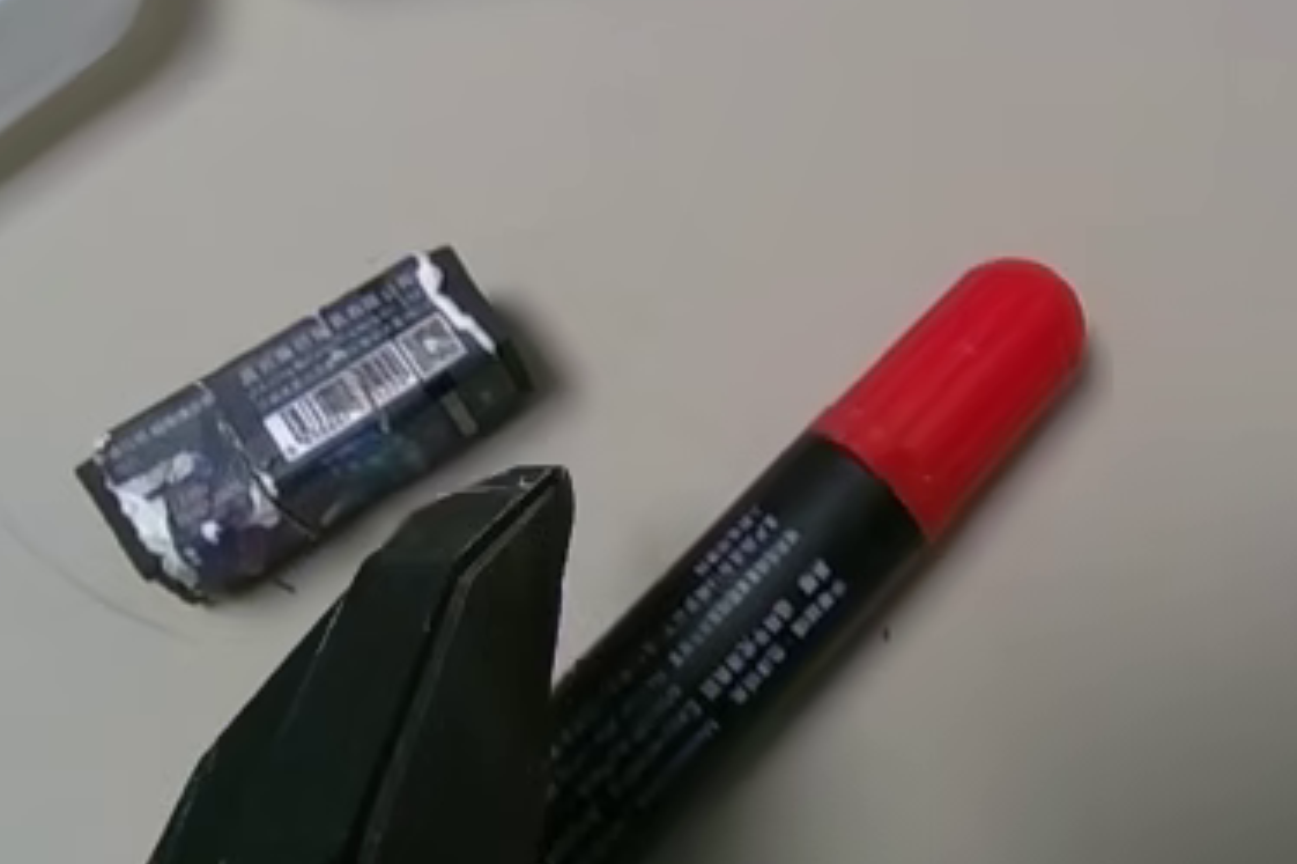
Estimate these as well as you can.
the red cap, width
Answer in cm. Number only.
Answer: 1.7
